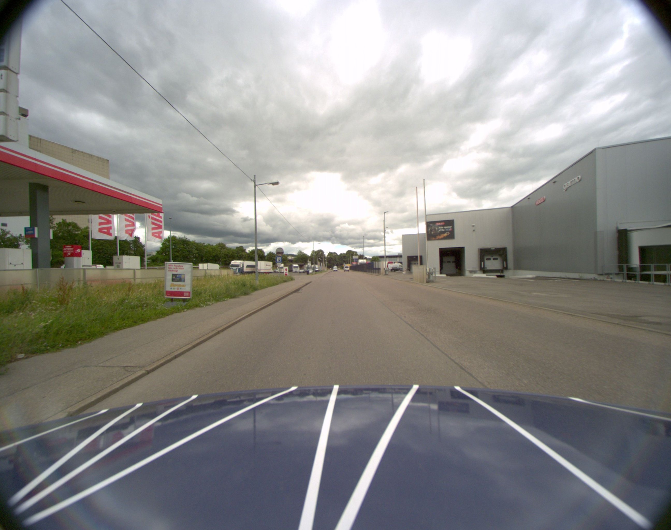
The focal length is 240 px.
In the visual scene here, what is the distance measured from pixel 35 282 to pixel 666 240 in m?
30.4

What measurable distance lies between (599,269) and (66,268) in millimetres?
31028

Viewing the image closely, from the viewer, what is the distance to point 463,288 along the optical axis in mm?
14316

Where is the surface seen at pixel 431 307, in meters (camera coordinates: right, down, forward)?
(3.60, 1.51, 8.99)

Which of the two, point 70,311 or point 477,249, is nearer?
point 70,311

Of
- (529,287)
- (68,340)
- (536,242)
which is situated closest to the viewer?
(68,340)

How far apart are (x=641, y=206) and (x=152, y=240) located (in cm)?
4648

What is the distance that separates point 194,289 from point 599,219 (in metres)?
26.2

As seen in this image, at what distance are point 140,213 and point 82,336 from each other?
41.4 feet

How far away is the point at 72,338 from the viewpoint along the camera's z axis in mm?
4758

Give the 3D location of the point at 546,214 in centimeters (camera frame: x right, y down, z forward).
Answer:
(2146, -548, 2411)

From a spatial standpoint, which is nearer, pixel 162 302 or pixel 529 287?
pixel 162 302

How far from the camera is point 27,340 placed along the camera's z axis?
13.4 ft

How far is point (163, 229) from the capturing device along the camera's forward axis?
102 ft

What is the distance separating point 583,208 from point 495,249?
52.0 feet

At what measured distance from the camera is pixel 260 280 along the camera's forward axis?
1963 centimetres

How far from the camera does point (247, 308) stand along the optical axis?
947cm

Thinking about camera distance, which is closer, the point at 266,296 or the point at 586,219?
the point at 266,296

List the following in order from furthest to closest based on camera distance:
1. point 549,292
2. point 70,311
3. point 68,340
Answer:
1. point 549,292
2. point 70,311
3. point 68,340

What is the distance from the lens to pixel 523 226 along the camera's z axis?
30045 millimetres

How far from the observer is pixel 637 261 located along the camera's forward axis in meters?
15.4

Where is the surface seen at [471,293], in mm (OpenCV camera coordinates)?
(6900, 1342, 12045)

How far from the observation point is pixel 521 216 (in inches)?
1191
